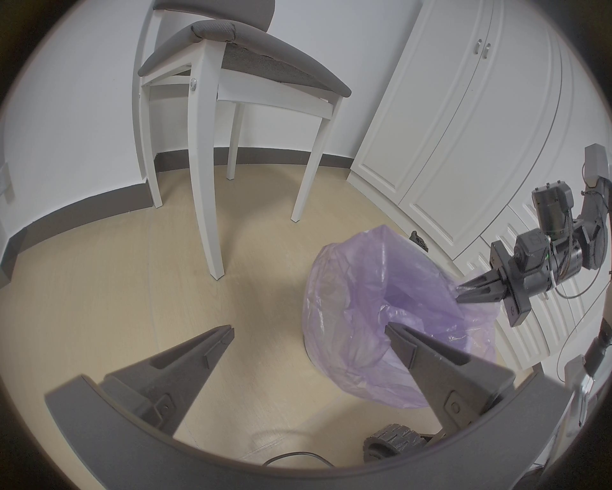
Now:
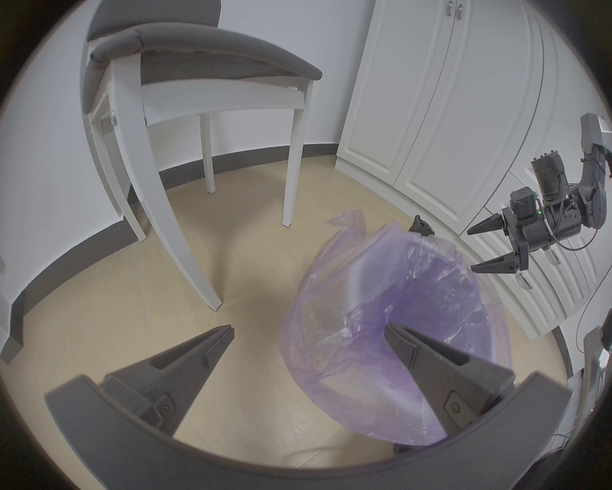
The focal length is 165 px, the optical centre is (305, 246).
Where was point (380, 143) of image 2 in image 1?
[392, 164]
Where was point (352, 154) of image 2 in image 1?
[365, 170]
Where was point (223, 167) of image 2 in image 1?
[245, 159]
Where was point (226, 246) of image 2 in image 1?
[237, 227]
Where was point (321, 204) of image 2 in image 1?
[328, 209]
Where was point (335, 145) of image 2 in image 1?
[350, 160]
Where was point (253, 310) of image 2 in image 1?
[252, 286]
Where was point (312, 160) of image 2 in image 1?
[327, 170]
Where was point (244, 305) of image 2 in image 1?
[244, 280]
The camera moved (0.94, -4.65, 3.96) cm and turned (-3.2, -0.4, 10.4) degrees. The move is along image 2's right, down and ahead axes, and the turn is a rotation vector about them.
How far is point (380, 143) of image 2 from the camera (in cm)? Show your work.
Same point in image 1: (392, 164)
Lens distortion: too large to triangulate
Depth ≈ 69.1 cm
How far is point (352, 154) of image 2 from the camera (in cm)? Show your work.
Same point in image 1: (365, 170)
Lens distortion: too large to triangulate
Depth ≈ 83.1 cm
